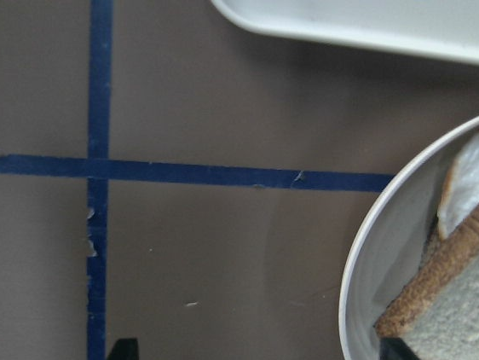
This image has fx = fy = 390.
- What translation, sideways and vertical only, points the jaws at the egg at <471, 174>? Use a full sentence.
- To point right at the egg at <471, 174>, I need to shift 10.2 centimeters to the right and 7.0 centimeters up.
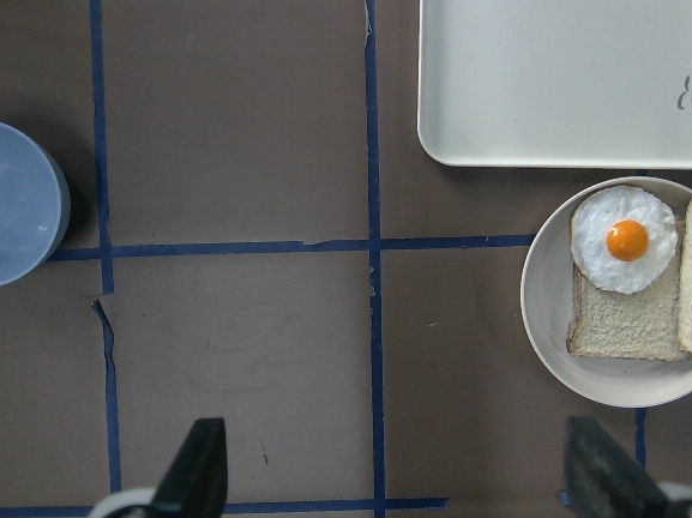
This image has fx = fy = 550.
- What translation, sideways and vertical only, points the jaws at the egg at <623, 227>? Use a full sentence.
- To point right at the egg at <623, 227>, I need to shift 21.9 centimeters to the right and 2.9 centimeters up.
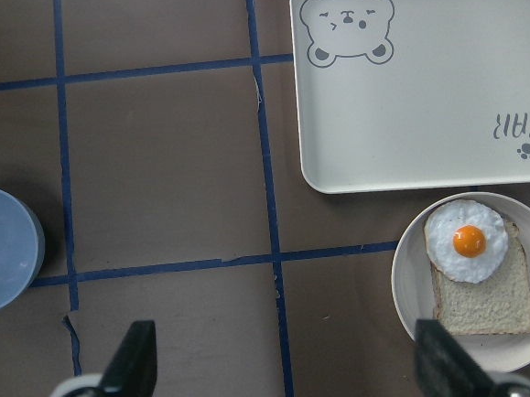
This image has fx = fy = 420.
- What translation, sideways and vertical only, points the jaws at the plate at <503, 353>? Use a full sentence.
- To point right at the plate at <503, 353>, I need to shift 27.2 centimeters to the right and 17.0 centimeters down.
